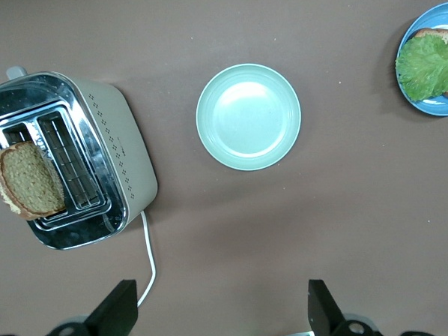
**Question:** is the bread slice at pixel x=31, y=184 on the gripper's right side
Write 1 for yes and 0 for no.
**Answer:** 0

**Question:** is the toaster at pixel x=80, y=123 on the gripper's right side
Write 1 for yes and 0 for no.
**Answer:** 0

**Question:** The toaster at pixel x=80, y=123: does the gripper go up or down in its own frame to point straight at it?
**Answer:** Up.

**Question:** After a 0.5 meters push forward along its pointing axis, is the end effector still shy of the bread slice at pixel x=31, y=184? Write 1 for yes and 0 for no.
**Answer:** 0

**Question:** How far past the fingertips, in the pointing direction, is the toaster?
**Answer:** 0.244 meters.

